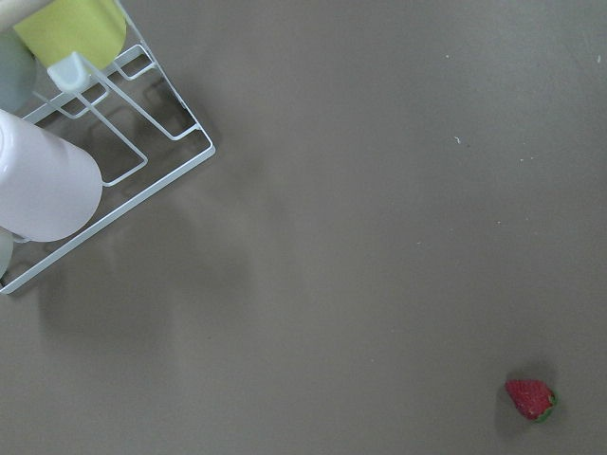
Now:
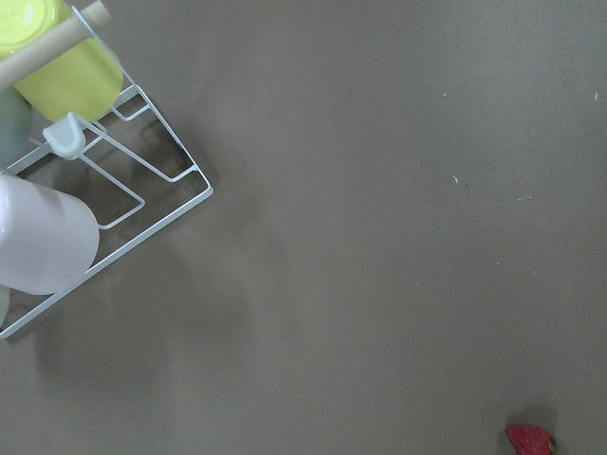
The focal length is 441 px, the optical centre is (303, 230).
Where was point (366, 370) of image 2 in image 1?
[367, 326]
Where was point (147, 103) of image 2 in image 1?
[150, 62]
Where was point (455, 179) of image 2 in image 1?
[457, 140]
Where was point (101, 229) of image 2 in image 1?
[104, 186]
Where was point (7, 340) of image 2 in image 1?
[9, 296]
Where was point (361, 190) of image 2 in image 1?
[363, 150]
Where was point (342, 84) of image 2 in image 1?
[345, 46]
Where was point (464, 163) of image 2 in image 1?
[466, 124]
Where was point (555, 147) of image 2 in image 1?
[557, 109]
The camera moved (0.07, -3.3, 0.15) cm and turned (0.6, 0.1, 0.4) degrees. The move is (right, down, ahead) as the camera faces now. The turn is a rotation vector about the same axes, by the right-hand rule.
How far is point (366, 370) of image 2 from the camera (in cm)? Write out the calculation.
Same point in image 1: (367, 326)
Lens distortion: small
Without the rotation = (367, 326) rotated by (-0.6, -0.1, -0.4) degrees = (367, 330)
Shift in y = 330 - 370 = -40 px
Pixels from centre = 330 - 230 = 100 px
Depth = (focal length * move down - pixels from centre * move ahead) / shift = (441 * (-3.3) - 100 * 0.15) / (-40) = (-1455.3 - 15) / (-40) = -1470.3 / (-40) = 36.8 cm
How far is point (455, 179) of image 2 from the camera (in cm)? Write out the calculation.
Same point in image 1: (457, 140)
Lens distortion: small
Without the rotation = (457, 140) rotated by (-0.6, -0.1, -0.4) degrees = (455, 144)
Shift in y = 144 - 179 = -35 px
Pixels from centre = 144 - 230 = -86 px
Depth = (focal length * move down - pixels from centre * move ahead) / shift = (441 * (-3.3) - (-86) * 0.15) / (-35) = (-1455.3 - (-12.9)) / (-35) = -1442.4 / (-35) = 41.2 cm
